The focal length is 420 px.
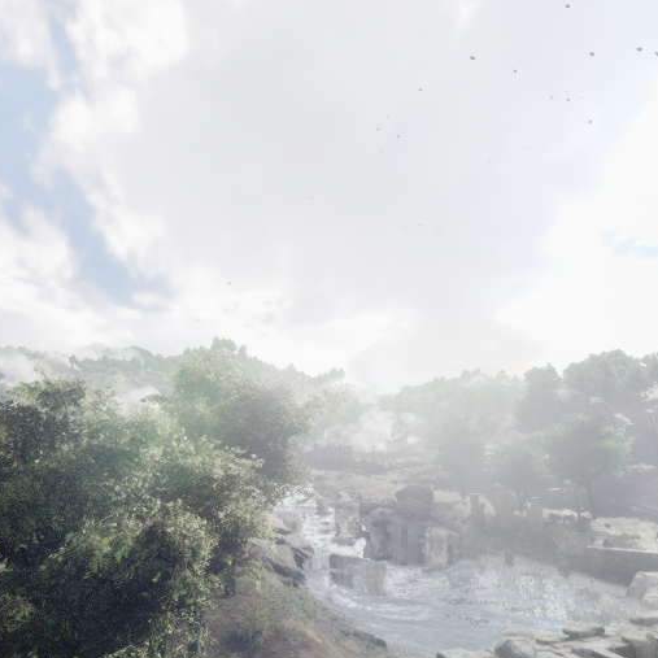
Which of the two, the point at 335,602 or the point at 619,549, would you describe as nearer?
the point at 335,602

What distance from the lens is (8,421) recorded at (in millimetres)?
8265

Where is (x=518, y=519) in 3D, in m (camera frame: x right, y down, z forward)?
(22.56, 22.96, 47.06)

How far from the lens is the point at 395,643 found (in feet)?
79.5

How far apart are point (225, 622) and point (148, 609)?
10.7m

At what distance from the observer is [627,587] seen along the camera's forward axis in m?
31.6

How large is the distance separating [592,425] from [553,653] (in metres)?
55.8

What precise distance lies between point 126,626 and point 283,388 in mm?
13275

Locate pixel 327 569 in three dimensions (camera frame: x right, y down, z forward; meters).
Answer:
(-0.04, 23.50, 38.86)

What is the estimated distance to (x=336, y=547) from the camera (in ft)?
164

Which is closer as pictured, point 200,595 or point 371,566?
point 200,595

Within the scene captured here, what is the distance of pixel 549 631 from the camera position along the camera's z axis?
2452 centimetres

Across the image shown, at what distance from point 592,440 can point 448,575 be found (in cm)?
2654

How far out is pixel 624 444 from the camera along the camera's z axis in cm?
4910

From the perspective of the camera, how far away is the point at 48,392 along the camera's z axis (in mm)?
9135

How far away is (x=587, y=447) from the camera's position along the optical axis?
51312 mm

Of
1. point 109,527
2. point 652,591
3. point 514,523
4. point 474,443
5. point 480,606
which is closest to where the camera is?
point 109,527

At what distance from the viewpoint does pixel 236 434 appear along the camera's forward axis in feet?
64.4

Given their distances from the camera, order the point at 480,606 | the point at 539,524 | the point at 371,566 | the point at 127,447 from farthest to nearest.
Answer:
the point at 539,524 → the point at 371,566 → the point at 480,606 → the point at 127,447

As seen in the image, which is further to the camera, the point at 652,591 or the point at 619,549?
the point at 619,549

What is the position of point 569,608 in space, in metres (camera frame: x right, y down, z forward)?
(19.38, 22.67, 31.36)

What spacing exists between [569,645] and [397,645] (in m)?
22.9

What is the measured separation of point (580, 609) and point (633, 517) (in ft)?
86.5
